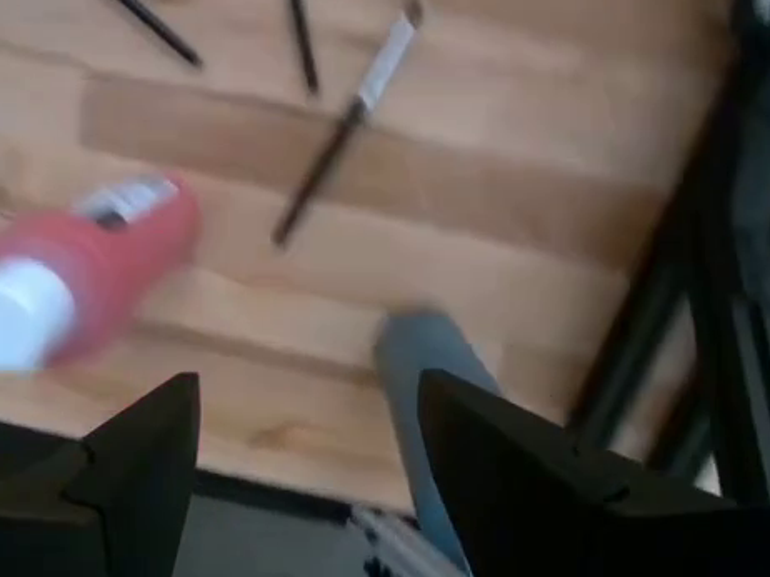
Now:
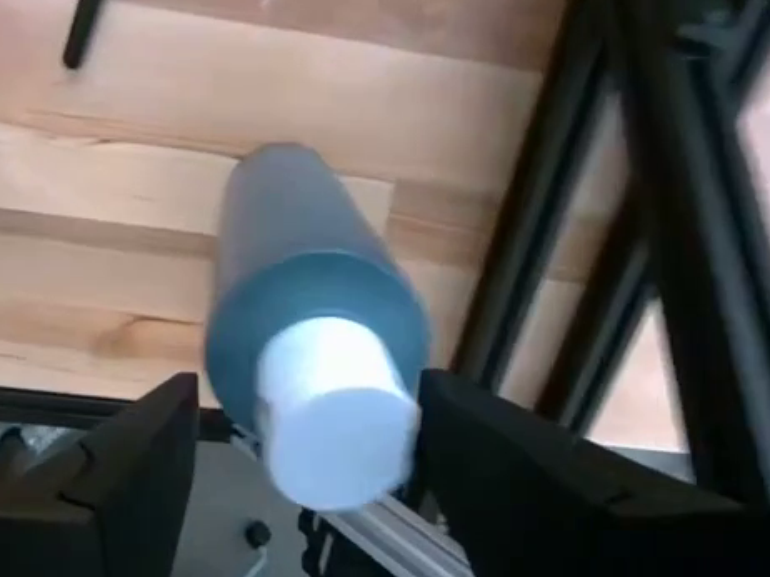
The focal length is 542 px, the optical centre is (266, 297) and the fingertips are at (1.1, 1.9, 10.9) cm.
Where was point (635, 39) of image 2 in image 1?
[707, 283]
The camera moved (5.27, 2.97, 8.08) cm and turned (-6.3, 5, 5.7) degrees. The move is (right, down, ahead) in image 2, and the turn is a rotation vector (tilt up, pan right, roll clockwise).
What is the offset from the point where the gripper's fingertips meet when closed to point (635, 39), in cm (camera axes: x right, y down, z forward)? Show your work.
Match in image 1: (707, 283)
Lens distortion: small
With the camera's turn undone = (707, 283) rotated by (6.3, -5, -5.7) degrees = (632, 186)
Shift in y = 186 − 39 = 147 px
Pixels from centre = 186 − 297 = -111 px
Depth = (focal length × move down − pixels from centre × move ahead) / shift = (542 × 2.97 − (-111) × 8.08) / 147 = (1609.74 − (-896.88)) / 147 = 2506.62 / 147 = 17.1 cm
Right of the camera ≈ 11.8 cm
Down from the camera ≈ -8.3 cm
From the fingertips = (right, down, depth) − fingertips = (11.8, -8.3, 17.1) − (1.1, 1.9, 10.9) = (10.7, -10.2, 6.2) cm
Between the fingers? no
